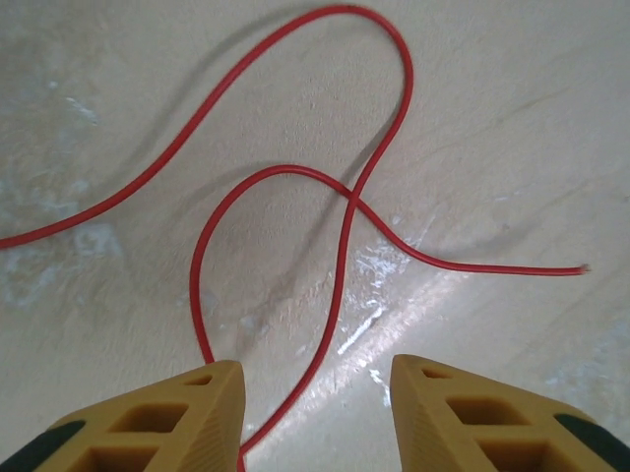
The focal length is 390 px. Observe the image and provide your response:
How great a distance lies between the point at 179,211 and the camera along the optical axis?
13.9cm

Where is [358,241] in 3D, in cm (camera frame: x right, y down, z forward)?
(1.9, 0.3, 15.3)

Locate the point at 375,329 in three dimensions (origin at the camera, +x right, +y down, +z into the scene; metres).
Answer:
(0.026, 0.040, 0.157)

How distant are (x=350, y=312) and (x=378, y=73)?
95mm

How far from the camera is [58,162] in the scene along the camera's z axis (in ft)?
0.43

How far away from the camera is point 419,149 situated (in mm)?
156

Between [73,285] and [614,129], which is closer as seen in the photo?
[73,285]

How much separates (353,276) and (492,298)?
0.07m

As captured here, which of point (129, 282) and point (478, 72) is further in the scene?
point (478, 72)

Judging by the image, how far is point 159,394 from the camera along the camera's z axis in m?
0.07

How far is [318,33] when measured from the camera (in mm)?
145

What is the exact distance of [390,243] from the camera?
6.14 inches

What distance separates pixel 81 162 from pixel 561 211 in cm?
19.7

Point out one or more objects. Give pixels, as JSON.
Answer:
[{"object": "red cable", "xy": [353, 200]}]

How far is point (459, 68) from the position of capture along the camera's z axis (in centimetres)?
15.7

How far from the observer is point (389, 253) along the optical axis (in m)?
0.16

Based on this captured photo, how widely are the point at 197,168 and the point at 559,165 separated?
0.509 ft

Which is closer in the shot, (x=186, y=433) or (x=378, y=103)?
(x=186, y=433)
